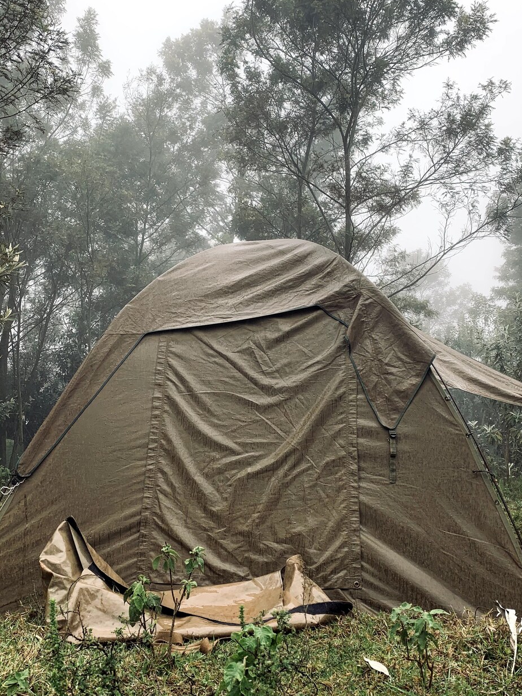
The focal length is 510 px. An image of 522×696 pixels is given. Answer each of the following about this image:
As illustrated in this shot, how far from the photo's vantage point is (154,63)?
19136 millimetres

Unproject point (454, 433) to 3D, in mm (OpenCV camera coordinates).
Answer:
(1227, 543, 3194)

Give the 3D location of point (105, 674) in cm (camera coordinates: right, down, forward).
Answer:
(-58, 122, 186)

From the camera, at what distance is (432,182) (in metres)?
10.3

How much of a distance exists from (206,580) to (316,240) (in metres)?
9.66

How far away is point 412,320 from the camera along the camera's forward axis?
1242cm

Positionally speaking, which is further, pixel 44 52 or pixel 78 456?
pixel 44 52

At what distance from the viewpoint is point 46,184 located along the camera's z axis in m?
13.0

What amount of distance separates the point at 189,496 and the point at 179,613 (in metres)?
0.69

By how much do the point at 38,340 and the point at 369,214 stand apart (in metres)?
8.97

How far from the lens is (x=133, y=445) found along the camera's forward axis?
3.26m

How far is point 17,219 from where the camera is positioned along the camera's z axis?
11.7 meters

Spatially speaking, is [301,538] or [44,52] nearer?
[301,538]

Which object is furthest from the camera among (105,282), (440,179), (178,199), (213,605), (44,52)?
(178,199)

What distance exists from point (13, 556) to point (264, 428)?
1718mm

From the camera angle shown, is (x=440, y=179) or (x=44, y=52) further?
(x=440, y=179)

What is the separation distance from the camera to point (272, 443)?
10.7 ft

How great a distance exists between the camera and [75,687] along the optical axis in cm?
177

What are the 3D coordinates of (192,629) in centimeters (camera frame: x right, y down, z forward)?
(-34, 141, 250)

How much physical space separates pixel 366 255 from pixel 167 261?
6908 millimetres

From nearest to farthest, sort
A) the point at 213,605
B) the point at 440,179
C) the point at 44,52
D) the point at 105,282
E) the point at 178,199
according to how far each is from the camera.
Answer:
1. the point at 213,605
2. the point at 44,52
3. the point at 440,179
4. the point at 105,282
5. the point at 178,199

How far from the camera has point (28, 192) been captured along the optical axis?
12564 millimetres

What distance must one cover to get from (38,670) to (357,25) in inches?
396
